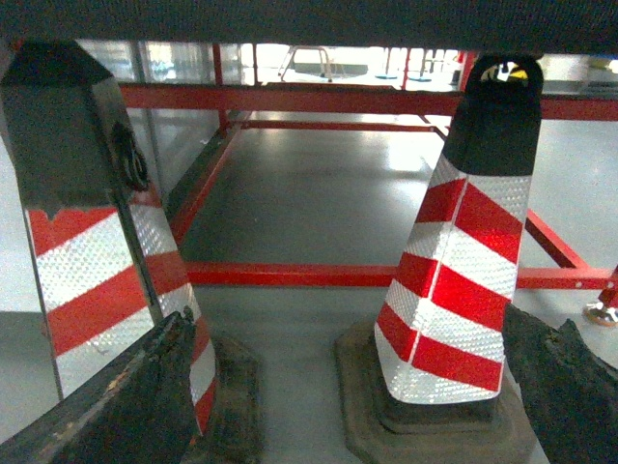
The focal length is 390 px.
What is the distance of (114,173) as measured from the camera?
429 mm

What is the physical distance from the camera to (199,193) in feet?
4.381

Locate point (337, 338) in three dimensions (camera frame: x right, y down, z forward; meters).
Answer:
(0.043, 0.242, 0.945)

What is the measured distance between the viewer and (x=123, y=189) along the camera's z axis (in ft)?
1.445

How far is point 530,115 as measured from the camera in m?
0.501

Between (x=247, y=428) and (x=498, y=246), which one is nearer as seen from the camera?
(x=498, y=246)

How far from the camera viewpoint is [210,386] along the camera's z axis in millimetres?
678

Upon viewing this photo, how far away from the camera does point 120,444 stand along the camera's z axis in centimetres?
6.6

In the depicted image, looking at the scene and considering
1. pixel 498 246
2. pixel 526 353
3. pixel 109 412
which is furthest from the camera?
pixel 498 246

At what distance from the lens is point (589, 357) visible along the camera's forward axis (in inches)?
2.96

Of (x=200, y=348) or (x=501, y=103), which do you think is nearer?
(x=501, y=103)

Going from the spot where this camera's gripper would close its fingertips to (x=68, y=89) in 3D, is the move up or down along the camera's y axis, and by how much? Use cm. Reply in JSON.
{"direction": "up", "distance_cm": 17.3}

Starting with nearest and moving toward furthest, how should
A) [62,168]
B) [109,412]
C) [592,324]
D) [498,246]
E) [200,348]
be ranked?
1. [109,412]
2. [62,168]
3. [498,246]
4. [200,348]
5. [592,324]

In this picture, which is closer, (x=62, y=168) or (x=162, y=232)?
(x=62, y=168)

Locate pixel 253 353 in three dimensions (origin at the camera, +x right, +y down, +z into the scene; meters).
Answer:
(-0.154, 0.266, 0.907)

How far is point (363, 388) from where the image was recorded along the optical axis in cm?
79.9

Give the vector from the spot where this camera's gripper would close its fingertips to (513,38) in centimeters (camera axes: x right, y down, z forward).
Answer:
(7.6, -11.1, 7.1)

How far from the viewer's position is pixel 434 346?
63.9cm

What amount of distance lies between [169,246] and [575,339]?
0.543 metres

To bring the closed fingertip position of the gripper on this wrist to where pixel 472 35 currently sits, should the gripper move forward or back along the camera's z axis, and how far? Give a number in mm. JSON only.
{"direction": "forward", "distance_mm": 71}

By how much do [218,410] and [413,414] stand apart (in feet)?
1.163

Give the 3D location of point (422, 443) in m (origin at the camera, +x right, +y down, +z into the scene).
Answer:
(0.186, 0.371, 0.703)

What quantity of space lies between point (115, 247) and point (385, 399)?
53.7 centimetres

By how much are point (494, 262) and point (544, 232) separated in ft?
2.343

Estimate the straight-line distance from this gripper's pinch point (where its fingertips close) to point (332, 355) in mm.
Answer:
845

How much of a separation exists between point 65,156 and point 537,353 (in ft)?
1.530

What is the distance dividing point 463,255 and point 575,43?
428 mm
